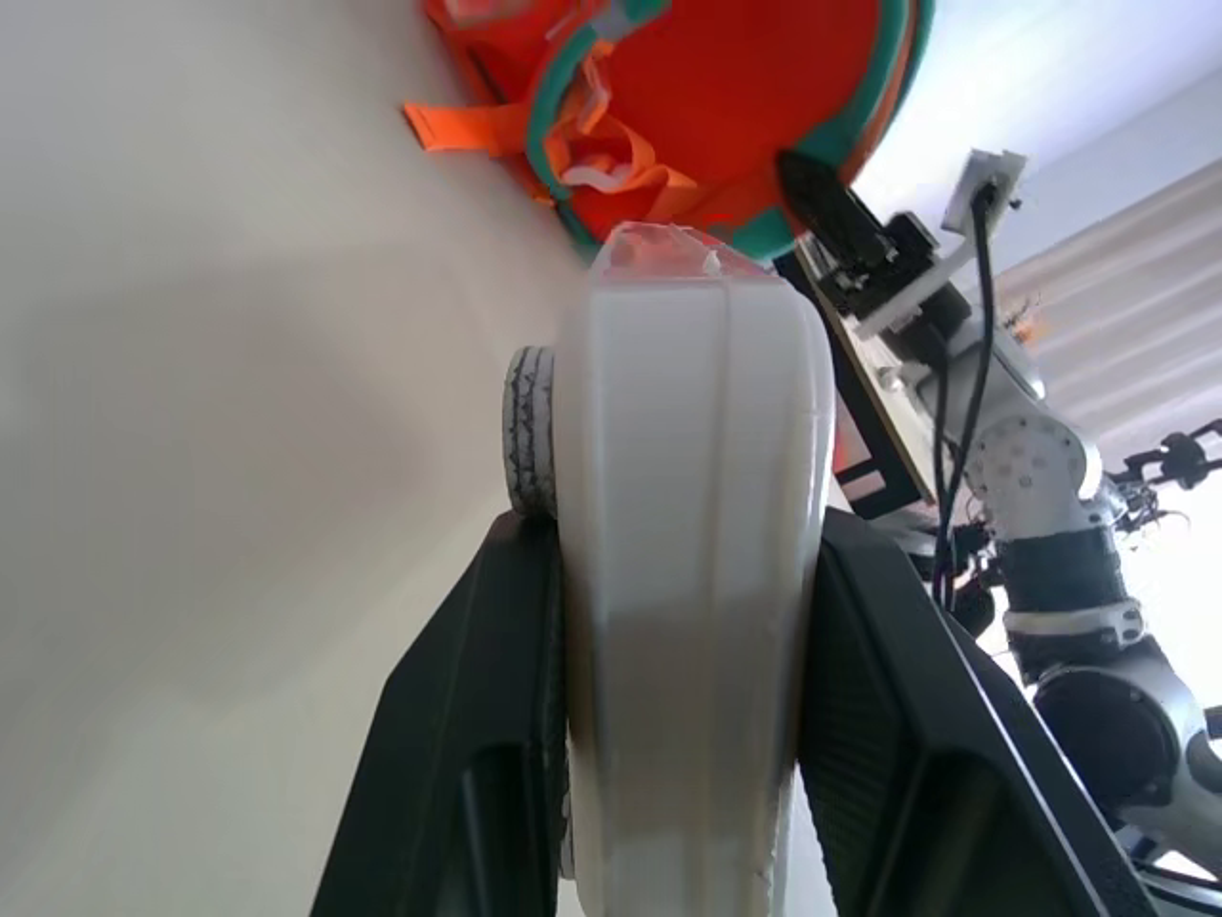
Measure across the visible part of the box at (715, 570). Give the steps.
Actual span ≈ 2.3 cm
Endpoints: (566, 570), (814, 570)
Apparent span = 814 - 566 = 248 px
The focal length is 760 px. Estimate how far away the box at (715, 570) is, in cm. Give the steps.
Depth = focal length * actual span / apparent span = 760 * 2.3 / 248 = 7.0 cm
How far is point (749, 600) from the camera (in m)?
0.07
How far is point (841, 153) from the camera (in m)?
0.42
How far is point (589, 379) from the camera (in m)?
0.07
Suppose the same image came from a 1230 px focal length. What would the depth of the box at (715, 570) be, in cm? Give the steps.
Depth = focal length * actual span / apparent span = 1230 * 2.3 / 248 = 11.4 cm
